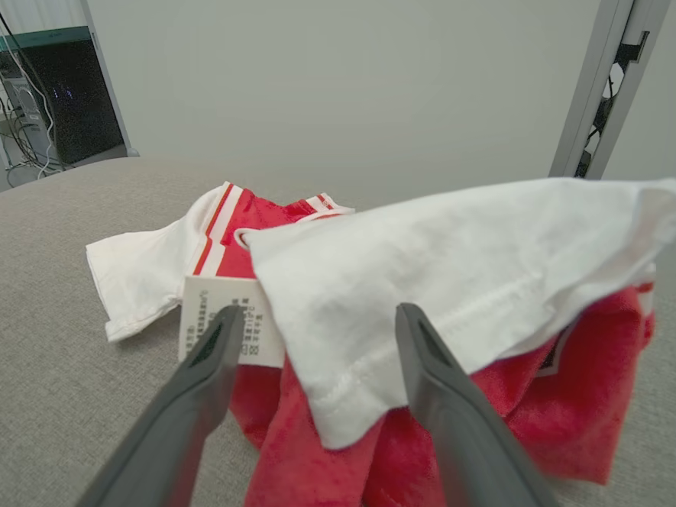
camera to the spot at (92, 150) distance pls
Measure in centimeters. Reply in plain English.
The spot at (92, 150) has a depth from the camera of 154.6 cm.

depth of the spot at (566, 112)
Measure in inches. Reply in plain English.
The spot at (566, 112) is at a depth of 21.0 in.

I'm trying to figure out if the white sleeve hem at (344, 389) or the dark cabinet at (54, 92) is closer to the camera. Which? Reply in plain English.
Of the white sleeve hem at (344, 389) and the dark cabinet at (54, 92), the shallower in depth is the white sleeve hem.

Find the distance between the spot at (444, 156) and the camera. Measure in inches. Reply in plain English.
In camera coordinates, the spot at (444, 156) has a depth of 24.8 in.

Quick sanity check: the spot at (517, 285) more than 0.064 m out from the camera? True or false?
true

